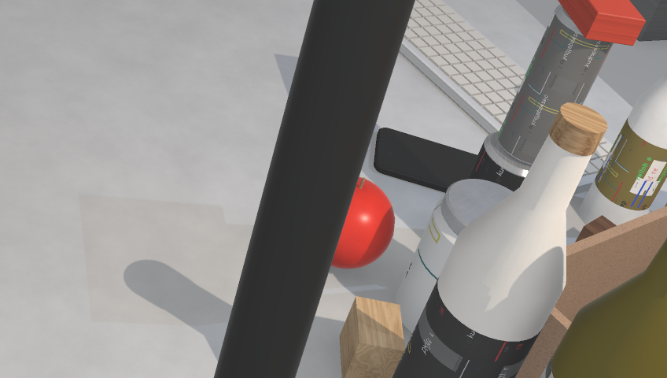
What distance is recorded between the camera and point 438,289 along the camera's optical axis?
0.76m

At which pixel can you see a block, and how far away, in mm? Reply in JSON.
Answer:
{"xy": [371, 339], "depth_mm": 865}

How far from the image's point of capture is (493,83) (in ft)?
4.26

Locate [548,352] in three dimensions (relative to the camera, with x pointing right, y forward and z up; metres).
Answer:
(0.155, 0.834, -0.118)

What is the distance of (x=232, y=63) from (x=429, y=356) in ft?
1.72

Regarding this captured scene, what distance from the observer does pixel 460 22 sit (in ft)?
4.60

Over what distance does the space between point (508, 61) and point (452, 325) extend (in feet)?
2.18

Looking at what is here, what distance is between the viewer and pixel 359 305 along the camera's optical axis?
0.89 m

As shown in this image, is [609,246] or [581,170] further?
[609,246]

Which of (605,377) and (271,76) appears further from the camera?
(271,76)

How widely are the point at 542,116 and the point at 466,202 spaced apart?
10.5 centimetres

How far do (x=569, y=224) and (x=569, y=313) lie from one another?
0.631ft

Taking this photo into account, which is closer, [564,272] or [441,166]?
[564,272]

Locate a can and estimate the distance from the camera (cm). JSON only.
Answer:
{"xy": [550, 86], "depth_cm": 92.8}

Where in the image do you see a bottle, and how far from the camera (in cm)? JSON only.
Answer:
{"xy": [506, 266], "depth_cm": 71.7}

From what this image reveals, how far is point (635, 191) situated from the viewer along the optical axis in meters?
1.11

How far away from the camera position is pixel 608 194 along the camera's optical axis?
3.706ft

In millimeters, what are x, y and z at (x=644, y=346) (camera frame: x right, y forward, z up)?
(184, 681, -93)

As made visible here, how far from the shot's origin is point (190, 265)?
3.080 ft

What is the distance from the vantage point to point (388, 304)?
0.90 meters
